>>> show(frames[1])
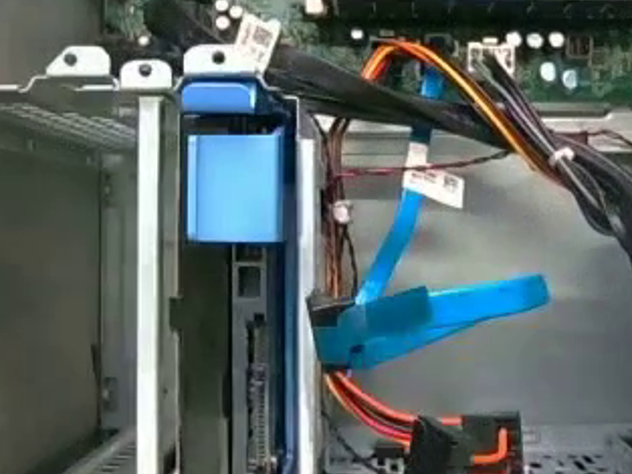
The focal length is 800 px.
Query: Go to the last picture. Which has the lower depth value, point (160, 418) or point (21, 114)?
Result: Point (160, 418)
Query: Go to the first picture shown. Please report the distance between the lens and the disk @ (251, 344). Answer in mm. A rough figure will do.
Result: 204 millimetres
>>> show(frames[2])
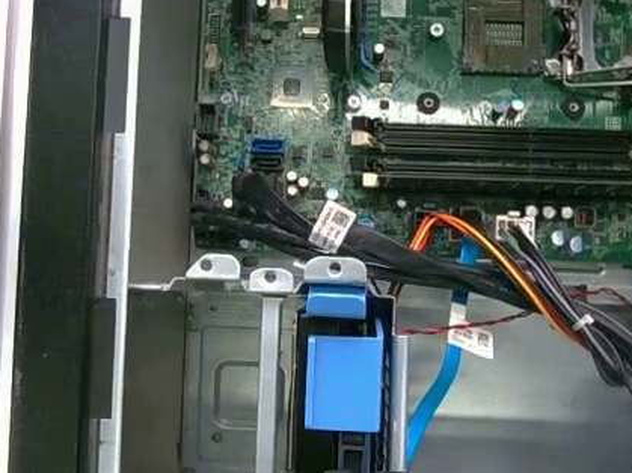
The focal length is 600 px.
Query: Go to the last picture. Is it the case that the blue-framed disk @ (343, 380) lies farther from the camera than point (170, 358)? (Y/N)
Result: N
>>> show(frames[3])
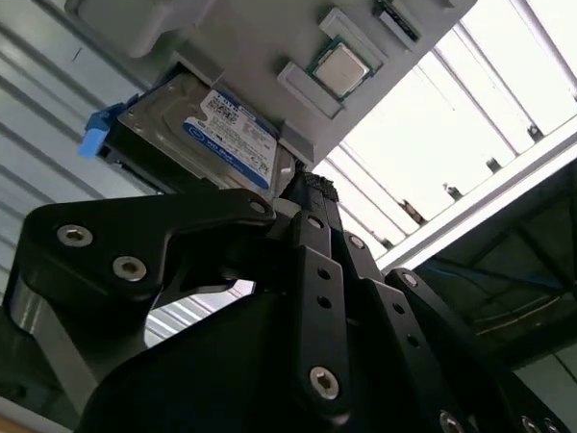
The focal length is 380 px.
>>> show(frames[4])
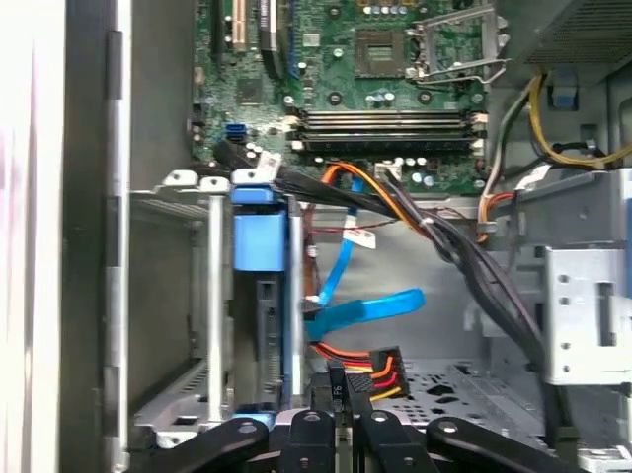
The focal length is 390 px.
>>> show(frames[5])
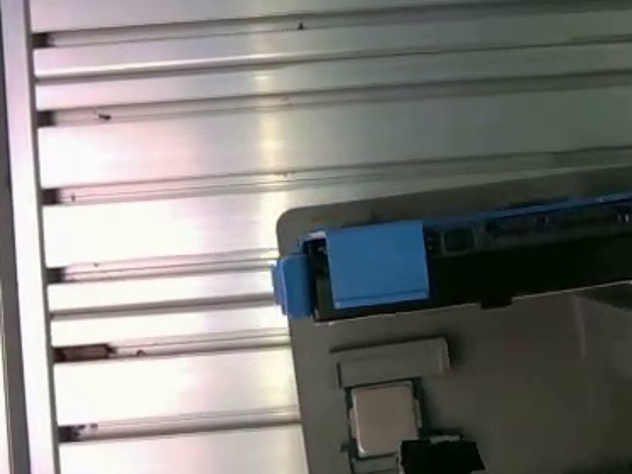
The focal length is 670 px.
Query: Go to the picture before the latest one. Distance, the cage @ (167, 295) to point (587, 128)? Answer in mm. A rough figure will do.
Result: 368 millimetres
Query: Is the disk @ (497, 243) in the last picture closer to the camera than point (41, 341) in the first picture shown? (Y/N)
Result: Y
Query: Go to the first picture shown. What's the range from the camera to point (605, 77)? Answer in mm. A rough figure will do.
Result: 327 millimetres
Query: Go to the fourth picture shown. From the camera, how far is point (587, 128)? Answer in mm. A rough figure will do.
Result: 329 millimetres
